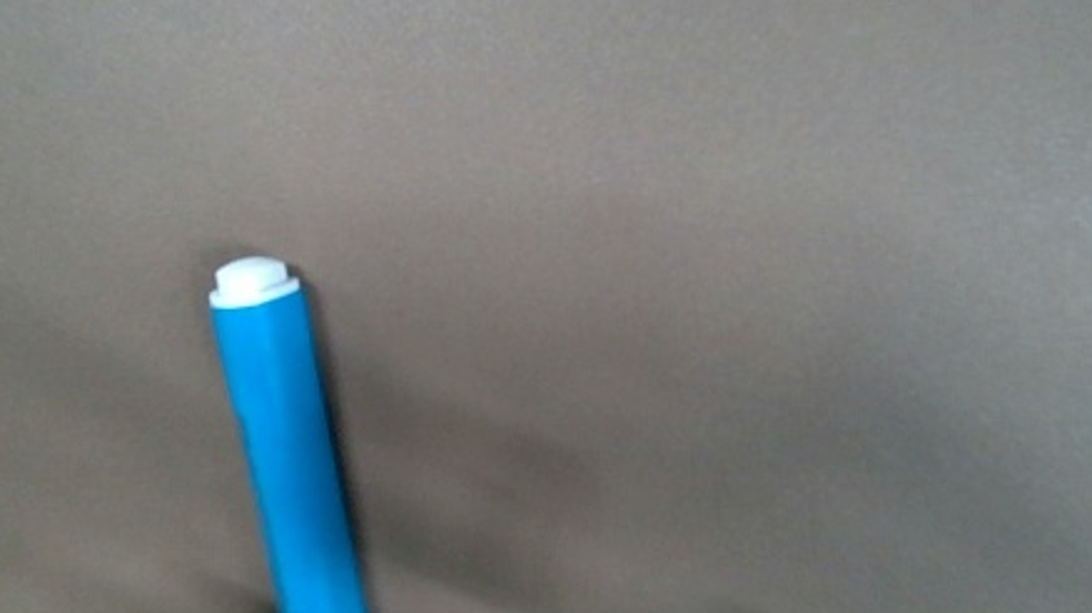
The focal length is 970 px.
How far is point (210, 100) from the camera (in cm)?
15.9
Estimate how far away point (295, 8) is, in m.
0.15
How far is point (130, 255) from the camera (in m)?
0.17
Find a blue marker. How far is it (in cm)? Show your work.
Pixel: (258, 305)
Opposite edges: (278, 591), (358, 575)
Apparent size = √((358 - 278)² + (591 - 575)²) = 82 px
True size ≈ 1.4 cm
Distance = focal length · true size / apparent size = 970 · 1.4 / 82 = 16.6 cm
